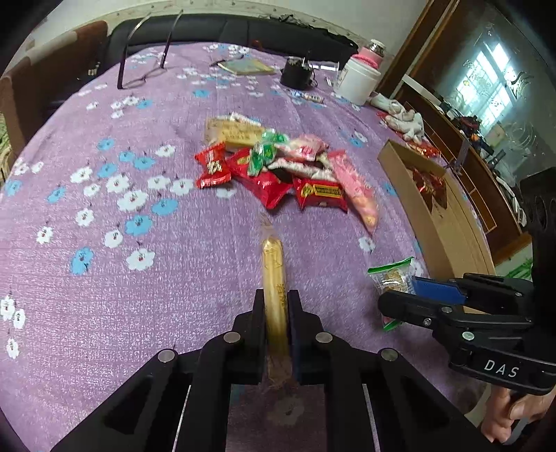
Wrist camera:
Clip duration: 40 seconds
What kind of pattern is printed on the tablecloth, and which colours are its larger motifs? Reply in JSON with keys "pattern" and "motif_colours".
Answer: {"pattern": "floral", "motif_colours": ["white", "blue"]}
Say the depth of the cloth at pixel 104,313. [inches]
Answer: 4.1 inches
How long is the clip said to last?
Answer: 40 seconds
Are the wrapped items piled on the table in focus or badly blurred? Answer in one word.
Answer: Focused
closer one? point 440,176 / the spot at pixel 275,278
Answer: the spot at pixel 275,278
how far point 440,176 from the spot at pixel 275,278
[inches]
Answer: 17.8 inches
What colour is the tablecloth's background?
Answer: The tablecloth's background is a muted purple.
